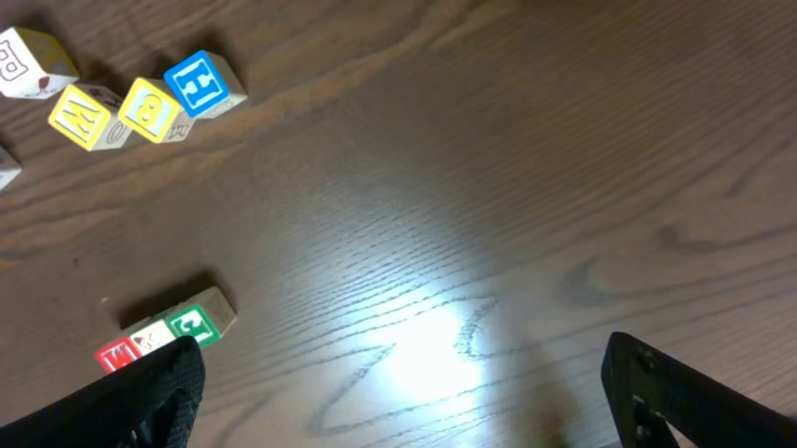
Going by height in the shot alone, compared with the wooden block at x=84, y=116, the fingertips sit lower.
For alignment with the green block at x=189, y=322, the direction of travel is left.
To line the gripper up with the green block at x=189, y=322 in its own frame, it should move 14.2 cm left and 10.7 cm down.
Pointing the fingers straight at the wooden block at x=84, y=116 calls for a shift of 19.0 cm left and 2.9 cm up.
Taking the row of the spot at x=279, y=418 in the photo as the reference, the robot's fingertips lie above it.
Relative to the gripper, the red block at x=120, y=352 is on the left.
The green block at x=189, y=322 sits 27.7 cm from the camera.
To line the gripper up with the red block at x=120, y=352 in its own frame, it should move 19.6 cm left and 13.1 cm down.
